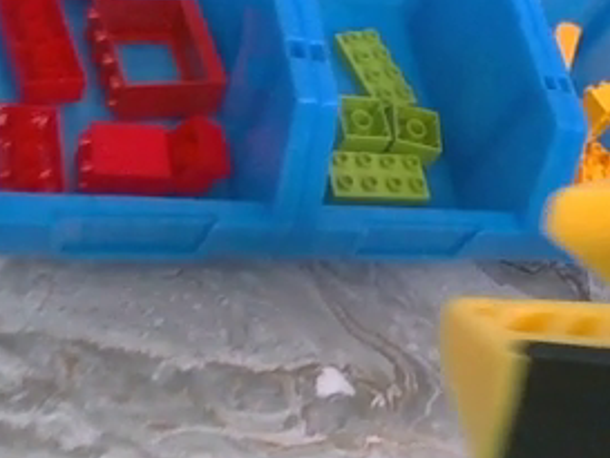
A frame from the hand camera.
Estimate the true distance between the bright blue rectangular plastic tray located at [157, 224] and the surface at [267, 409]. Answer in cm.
10.9
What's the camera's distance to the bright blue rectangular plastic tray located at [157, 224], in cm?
42.6
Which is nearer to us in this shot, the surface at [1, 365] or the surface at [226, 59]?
surface at [1, 365]
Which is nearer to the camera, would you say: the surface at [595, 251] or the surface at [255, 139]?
surface at [595, 251]
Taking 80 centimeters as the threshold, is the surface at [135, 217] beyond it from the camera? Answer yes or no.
No
